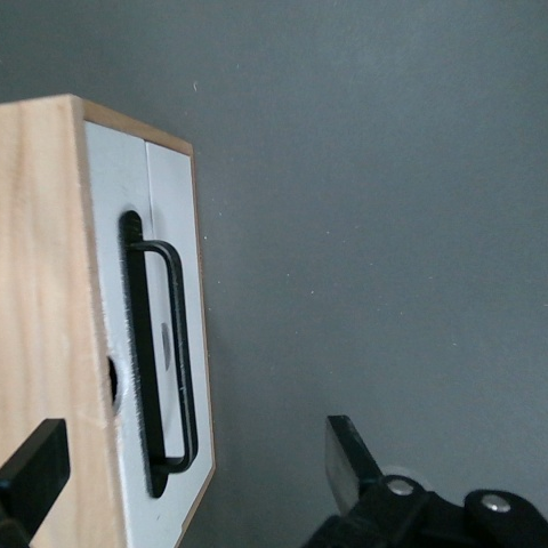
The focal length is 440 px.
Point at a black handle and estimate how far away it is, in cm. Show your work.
Position in the image: (162, 465)
Endpoints: (151, 240), (174, 473)
Size in pixels = sqrt((174 - 151)**2 + (473 - 240)**2) = 234 px
Real size ~ 16.9 cm
Depth = focal length * real size / size in pixels = 440 * 16.9 / 234 = 31.8 cm
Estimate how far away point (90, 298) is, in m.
0.254
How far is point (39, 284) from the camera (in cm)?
26.1
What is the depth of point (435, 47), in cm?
37.6
